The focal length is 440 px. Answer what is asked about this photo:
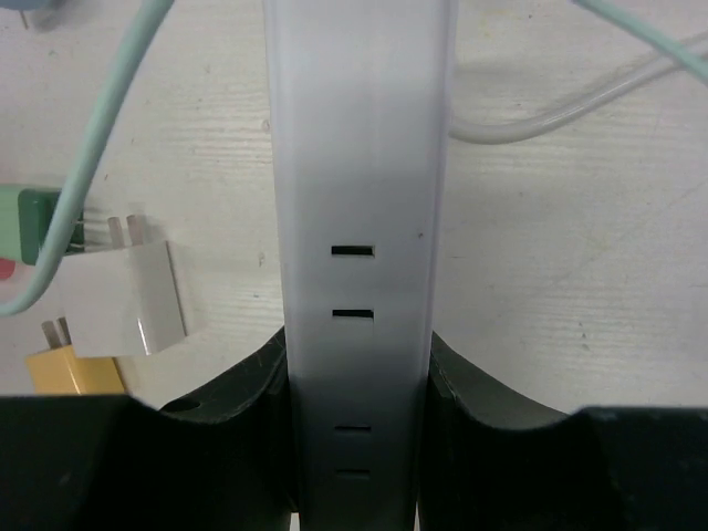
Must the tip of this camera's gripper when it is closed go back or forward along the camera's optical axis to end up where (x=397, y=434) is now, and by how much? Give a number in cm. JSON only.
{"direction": "back", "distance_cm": 5.5}

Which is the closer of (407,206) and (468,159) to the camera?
(407,206)

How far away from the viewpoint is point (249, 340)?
0.765 ft

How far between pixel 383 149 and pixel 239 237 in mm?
163

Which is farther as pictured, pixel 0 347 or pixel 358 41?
pixel 0 347

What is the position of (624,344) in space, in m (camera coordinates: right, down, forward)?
(0.113, 0.031, 0.186)

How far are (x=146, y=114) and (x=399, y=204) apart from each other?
0.201 metres

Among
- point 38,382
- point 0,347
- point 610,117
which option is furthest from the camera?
point 0,347

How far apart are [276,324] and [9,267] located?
0.176 m

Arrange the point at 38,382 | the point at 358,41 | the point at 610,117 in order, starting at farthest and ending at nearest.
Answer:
the point at 38,382
the point at 610,117
the point at 358,41

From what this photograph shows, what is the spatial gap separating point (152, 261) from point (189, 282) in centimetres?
2.2

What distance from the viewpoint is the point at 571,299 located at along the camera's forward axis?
0.617 ft

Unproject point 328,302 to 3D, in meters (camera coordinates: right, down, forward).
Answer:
(-0.007, 0.006, 0.084)

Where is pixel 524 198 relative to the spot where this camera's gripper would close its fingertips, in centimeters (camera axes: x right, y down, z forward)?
(7.0, -4.9, 3.6)

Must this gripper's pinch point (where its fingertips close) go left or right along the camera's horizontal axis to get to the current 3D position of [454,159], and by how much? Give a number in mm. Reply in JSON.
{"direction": "right", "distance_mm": 41}

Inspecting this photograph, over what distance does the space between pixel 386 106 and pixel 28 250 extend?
0.783 ft

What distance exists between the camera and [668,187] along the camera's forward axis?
0.559 feet

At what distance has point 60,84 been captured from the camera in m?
0.233

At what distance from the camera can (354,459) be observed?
0.097 m

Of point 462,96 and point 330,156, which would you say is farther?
point 462,96

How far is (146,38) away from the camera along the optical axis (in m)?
0.215

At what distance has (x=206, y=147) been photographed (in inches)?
8.59

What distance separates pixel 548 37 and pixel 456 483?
0.571 feet

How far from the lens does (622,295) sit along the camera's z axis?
0.182 meters

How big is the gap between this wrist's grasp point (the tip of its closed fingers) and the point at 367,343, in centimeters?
6.3

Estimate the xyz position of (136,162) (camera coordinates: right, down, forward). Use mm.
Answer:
(-121, -59, 230)

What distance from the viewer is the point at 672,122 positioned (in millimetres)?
166
